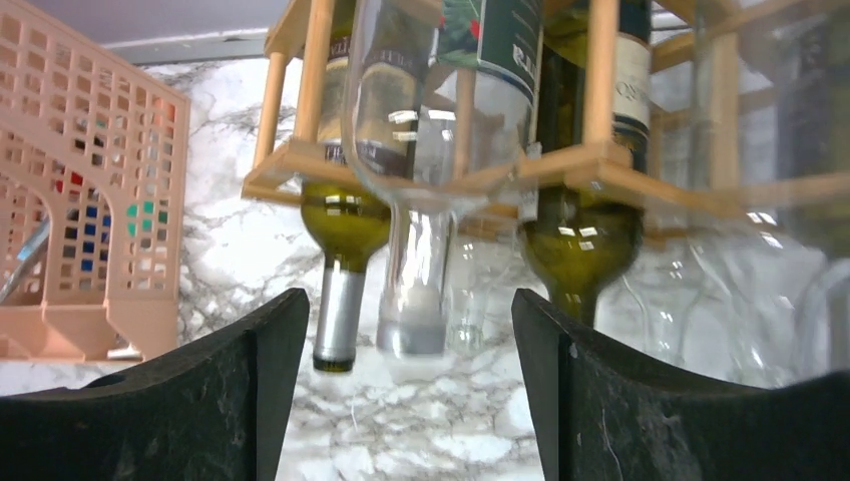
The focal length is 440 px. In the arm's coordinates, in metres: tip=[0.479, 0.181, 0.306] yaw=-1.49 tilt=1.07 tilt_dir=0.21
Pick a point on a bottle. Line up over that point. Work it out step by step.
Bottle: pixel (582, 229)
Going straight down, the gripper lands at: (443, 304)
Gap right in the image ≈ 0.069 m
Gap up in the image ≈ 0.044 m
Image right, in the arm's axes = (cos(yaw), sin(yaw)) = (cos(-1.49), sin(-1.49)) = (0.081, -0.997)
Image up, in the arm's axes = (-sin(yaw), cos(yaw)) = (0.997, 0.081)
Move = gap right * image right + gap up * image up = 0.069 * (0.081, -0.997) + 0.044 * (0.997, 0.081) = (0.049, -0.065) m
Goal = tip + move = (0.479, 0.181) + (0.049, -0.065) = (0.528, 0.116) m
Distance to move = sqrt(0.049^2 + (-0.065)^2) = 0.081 m
Already lined up (within 0.02 m)? 0.081 >= 0.02, so no
